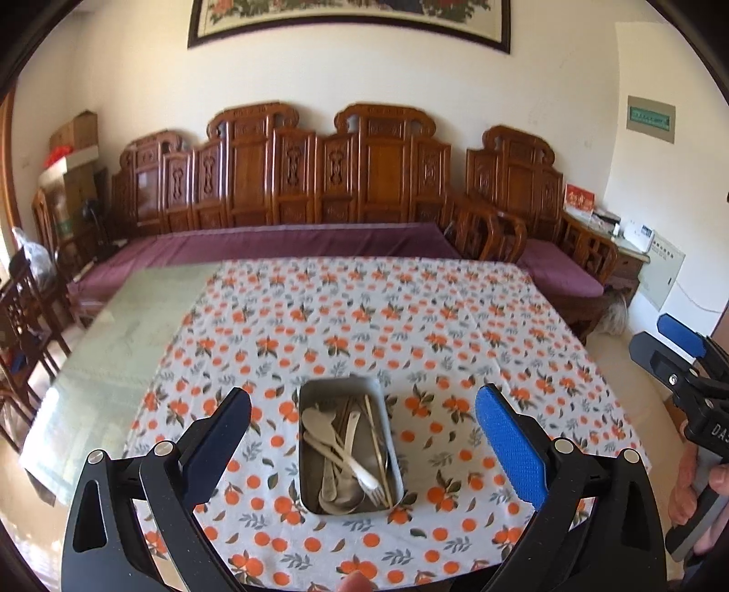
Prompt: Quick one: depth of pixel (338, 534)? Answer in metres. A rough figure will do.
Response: 0.27 meters

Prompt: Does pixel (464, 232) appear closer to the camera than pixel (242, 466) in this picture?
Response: no

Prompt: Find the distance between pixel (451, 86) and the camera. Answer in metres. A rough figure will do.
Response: 1.11 meters

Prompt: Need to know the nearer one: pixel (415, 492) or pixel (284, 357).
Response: pixel (415, 492)

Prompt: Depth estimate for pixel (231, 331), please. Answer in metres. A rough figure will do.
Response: 0.57 meters

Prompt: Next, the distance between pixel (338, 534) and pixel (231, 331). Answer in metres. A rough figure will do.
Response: 0.46 meters

